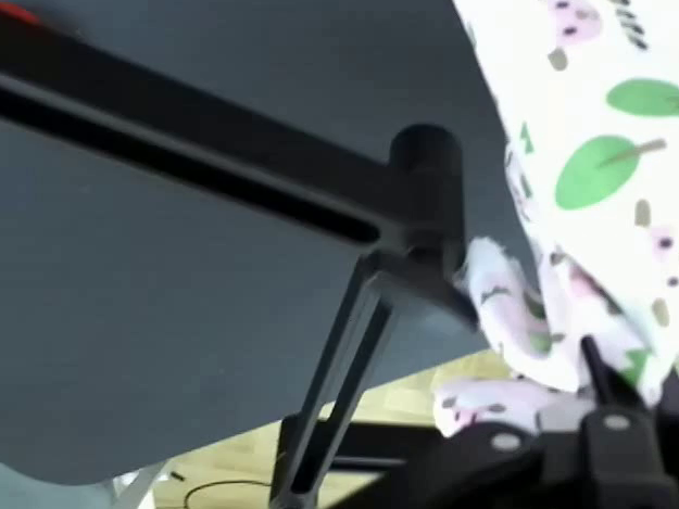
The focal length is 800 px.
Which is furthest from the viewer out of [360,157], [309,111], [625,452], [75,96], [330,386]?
[309,111]

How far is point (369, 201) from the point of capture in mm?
238

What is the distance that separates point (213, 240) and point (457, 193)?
0.330m

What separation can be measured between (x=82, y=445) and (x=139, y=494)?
2.092ft

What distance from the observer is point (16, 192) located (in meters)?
0.550

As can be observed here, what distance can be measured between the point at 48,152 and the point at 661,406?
0.464 m

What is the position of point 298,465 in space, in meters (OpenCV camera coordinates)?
(-0.019, 0.101, 0.384)

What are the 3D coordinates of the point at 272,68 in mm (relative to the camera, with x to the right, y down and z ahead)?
(-36, -104, 471)

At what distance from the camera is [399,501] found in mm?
104

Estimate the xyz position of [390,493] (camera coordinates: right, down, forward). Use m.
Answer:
(0.007, 0.032, 0.106)

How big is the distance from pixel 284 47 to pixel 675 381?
363 mm

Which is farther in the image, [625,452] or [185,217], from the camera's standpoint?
[185,217]

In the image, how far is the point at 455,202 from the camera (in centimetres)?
25.4

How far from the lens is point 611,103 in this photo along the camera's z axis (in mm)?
158

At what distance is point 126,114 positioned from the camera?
22.3cm

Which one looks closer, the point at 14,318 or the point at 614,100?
the point at 614,100

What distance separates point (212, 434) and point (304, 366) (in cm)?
13.2

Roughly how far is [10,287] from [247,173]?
1.426ft

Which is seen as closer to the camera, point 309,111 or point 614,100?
point 614,100

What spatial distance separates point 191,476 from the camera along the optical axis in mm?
2353

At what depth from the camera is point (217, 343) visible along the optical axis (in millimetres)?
641

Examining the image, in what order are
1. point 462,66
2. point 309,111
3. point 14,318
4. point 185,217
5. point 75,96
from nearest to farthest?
1. point 75,96
2. point 462,66
3. point 309,111
4. point 185,217
5. point 14,318

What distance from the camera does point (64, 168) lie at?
0.533 metres
